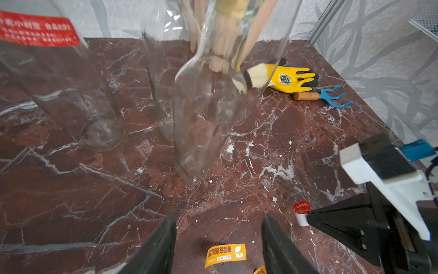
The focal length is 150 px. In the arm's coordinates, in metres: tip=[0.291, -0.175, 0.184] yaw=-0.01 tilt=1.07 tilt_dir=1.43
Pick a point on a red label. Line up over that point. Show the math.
Red label: pixel (35, 29)
Going straight down, the gripper lands at: (191, 236)
Offset right in the picture ~ -0.151 m
Offset up in the picture ~ 0.120 m
Picture right, in the arm's axes = (cos(yaw), sin(yaw)) = (cos(-0.01), sin(-0.01)) = (1.000, -0.010)
Picture up, in the arm's axes = (-sin(yaw), cos(yaw)) = (0.010, 1.000)
Move = offset right * picture right + offset up * picture up = -0.151 * (1.000, -0.010) + 0.120 * (0.010, 1.000) = (-0.150, 0.122) m
Goal = tip + move = (0.291, -0.175) + (-0.150, 0.122) = (0.141, -0.053) m
Distance to move = sqrt((-0.150)**2 + 0.122**2) = 0.193 m
Already lined up (within 0.02 m)? 0.193 >= 0.02, so no
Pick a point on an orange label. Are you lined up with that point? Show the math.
Orange label: pixel (226, 254)
Going straight down, the gripper lands at: (191, 236)
Offset right in the picture ~ 0.054 m
Offset up in the picture ~ -0.020 m
Picture right, in the arm's axes = (cos(yaw), sin(yaw)) = (cos(-0.01), sin(-0.01)) = (1.000, -0.010)
Picture up, in the arm's axes = (-sin(yaw), cos(yaw)) = (0.010, 1.000)
Move = offset right * picture right + offset up * picture up = 0.054 * (1.000, -0.010) + (-0.020) * (0.010, 1.000) = (0.054, -0.021) m
Goal = tip + move = (0.291, -0.175) + (0.054, -0.021) = (0.345, -0.196) m
Distance to move = sqrt(0.054**2 + (-0.021)**2) = 0.058 m
Lined up (within 0.02 m)? 0.058 >= 0.02, so no
